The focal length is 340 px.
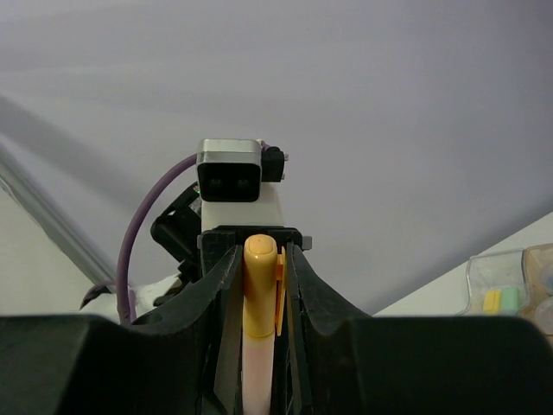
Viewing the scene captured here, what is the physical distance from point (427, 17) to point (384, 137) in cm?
19.9

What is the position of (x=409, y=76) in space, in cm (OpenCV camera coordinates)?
(22.5, -22.7, 57.8)

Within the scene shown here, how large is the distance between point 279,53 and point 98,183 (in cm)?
43.0

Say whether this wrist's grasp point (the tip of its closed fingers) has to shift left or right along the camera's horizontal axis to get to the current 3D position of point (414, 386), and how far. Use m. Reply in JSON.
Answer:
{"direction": "right", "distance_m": 0.017}

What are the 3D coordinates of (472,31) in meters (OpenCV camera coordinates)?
(0.316, -0.291, 0.550)

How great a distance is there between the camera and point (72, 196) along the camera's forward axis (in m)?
0.686

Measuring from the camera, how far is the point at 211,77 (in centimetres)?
59.6

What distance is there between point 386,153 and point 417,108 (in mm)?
92

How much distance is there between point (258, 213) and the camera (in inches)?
9.50

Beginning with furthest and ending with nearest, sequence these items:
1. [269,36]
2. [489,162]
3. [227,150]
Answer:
[489,162]
[269,36]
[227,150]

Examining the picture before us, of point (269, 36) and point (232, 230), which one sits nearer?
point (232, 230)

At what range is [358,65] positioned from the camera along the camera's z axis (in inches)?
22.75

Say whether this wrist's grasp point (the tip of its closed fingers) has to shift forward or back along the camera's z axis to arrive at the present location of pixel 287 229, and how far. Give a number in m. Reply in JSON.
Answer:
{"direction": "forward", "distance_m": 0.079}

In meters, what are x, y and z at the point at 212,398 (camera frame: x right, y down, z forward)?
(-0.015, 0.044, 0.080)

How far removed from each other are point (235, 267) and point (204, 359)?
47mm

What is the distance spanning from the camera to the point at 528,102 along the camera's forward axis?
578mm

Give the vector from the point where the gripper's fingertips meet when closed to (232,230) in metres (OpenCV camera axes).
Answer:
(-0.025, -0.006, 0.076)

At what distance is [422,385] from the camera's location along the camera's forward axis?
30mm

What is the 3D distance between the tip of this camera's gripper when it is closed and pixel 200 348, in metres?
0.081

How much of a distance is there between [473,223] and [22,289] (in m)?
0.918

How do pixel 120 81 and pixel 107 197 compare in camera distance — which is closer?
pixel 120 81

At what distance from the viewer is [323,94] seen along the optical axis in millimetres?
596

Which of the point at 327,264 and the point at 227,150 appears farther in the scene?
the point at 327,264

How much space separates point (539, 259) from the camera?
460 millimetres

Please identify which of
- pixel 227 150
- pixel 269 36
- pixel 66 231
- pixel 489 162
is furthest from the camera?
pixel 66 231

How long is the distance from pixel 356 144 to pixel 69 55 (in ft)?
1.748

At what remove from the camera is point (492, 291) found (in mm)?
521
